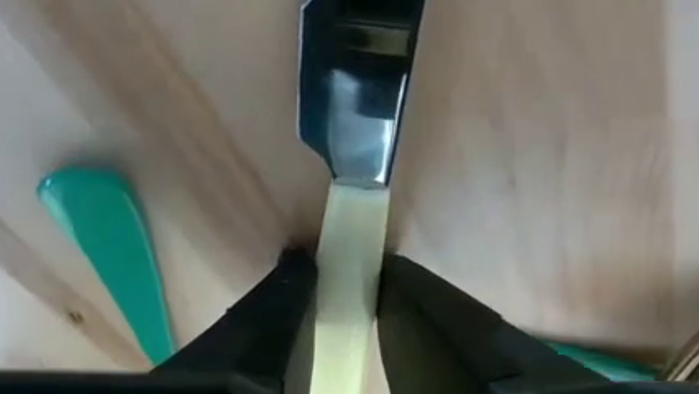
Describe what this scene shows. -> A utensil with a shiny metal end and a pale handle is between the dark gripper fingers, above a light wooden surface. A smooth green object lies to the left, and part of another green item shows at the lower right.
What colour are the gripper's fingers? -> Black
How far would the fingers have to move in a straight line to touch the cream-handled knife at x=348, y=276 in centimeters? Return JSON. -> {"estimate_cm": 2.1}
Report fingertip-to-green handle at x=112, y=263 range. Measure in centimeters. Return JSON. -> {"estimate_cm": 4.6}
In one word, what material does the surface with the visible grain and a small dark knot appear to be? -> Wood
